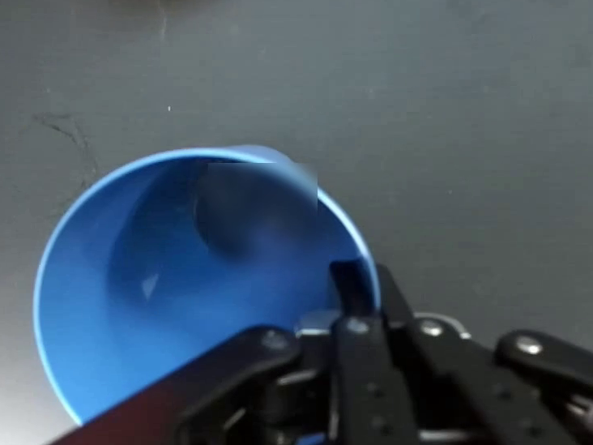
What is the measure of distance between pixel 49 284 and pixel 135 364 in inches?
1.84

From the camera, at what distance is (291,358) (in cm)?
11.7

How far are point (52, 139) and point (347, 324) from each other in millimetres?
264

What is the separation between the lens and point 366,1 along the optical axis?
31.5cm

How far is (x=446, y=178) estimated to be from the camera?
334mm

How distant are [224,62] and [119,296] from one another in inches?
6.58

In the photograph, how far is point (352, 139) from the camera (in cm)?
33.0

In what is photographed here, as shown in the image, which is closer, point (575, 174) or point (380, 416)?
point (380, 416)

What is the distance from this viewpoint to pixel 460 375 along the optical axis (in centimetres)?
10.5

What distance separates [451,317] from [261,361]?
10.17 inches

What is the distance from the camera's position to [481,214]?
337mm

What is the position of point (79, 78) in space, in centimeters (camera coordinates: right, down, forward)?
(-12.1, -8.1, 32.7)

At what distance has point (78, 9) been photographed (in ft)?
1.04

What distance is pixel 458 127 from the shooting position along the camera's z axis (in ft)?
1.07

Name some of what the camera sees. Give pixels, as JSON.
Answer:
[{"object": "blue cup", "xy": [187, 292]}]

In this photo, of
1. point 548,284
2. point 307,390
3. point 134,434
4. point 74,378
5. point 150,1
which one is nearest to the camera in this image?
point 134,434

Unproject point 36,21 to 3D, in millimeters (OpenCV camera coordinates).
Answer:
(-143, -110, 320)

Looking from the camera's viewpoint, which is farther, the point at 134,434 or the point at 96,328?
the point at 96,328
